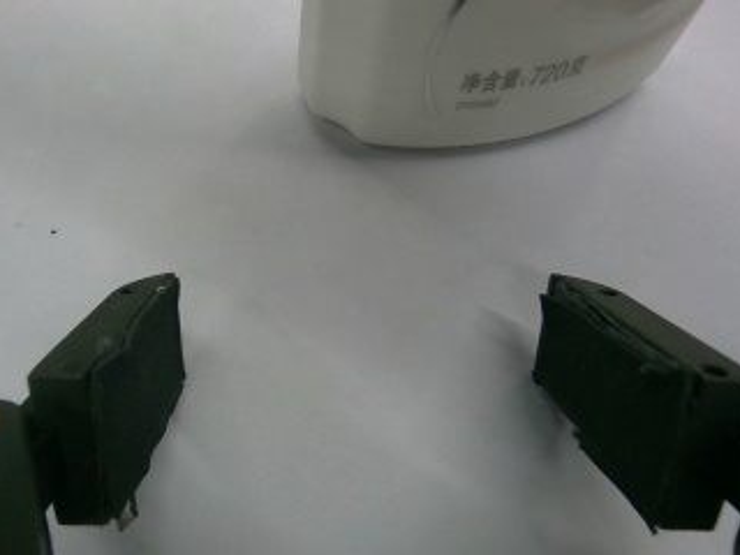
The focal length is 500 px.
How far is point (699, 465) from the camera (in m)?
0.06
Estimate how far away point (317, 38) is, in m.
0.11
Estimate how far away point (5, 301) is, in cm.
11.3
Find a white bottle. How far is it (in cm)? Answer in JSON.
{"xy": [431, 72], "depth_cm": 10.7}
